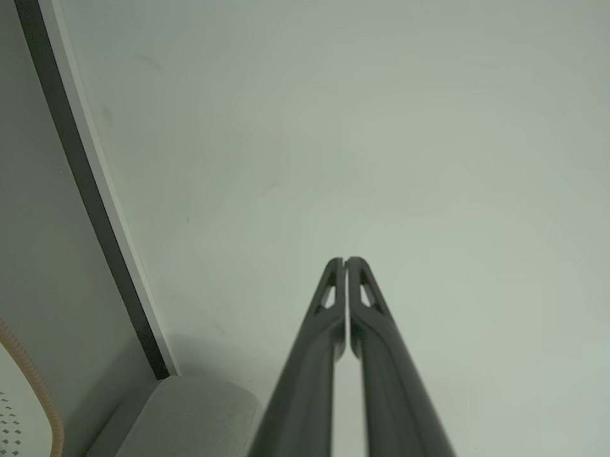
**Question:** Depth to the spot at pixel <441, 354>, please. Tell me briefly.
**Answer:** Around 73 centimeters.

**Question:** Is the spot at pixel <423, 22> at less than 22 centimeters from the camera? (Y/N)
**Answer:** N

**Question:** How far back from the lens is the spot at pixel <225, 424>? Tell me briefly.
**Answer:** Maybe 62 centimeters.

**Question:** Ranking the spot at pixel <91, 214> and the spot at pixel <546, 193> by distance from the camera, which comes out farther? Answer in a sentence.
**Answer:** The spot at pixel <91, 214> is the farther one.

